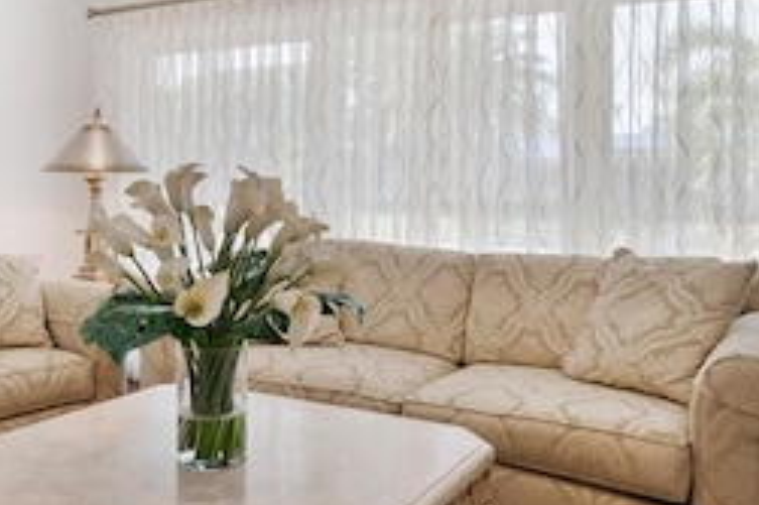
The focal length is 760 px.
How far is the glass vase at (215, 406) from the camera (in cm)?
161.1
